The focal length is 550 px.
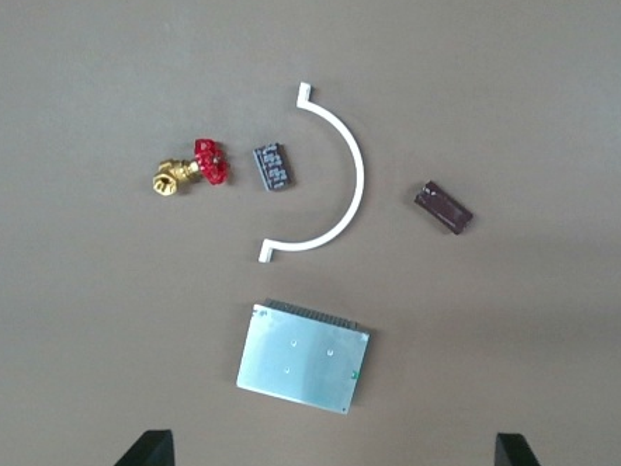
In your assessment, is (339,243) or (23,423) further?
(23,423)

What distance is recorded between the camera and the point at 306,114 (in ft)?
1.998

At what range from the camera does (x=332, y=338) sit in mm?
599

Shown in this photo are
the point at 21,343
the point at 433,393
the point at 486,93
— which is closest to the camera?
the point at 486,93

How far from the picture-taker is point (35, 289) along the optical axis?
0.673 metres

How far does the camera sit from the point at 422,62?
0.586 m

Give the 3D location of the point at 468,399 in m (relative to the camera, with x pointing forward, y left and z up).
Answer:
(0.625, -0.189, -0.199)

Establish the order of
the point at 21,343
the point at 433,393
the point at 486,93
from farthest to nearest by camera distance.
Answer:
the point at 21,343 > the point at 433,393 > the point at 486,93

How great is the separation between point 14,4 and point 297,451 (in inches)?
23.48

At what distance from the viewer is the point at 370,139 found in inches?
23.77

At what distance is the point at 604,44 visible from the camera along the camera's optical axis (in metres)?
0.560

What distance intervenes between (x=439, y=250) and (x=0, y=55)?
531mm

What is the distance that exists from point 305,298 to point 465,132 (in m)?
0.260

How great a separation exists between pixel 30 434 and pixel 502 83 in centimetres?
70.0

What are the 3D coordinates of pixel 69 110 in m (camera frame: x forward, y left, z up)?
(0.641, 0.266, 0.136)

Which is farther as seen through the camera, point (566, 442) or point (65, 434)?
point (65, 434)

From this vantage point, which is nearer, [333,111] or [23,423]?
[333,111]

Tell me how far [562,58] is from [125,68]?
0.476 metres

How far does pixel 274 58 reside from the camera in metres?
0.606

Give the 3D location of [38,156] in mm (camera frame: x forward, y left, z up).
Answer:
(652, 305, 86)

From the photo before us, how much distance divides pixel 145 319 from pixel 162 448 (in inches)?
21.28

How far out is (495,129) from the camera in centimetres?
58.5

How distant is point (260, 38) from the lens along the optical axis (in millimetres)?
605
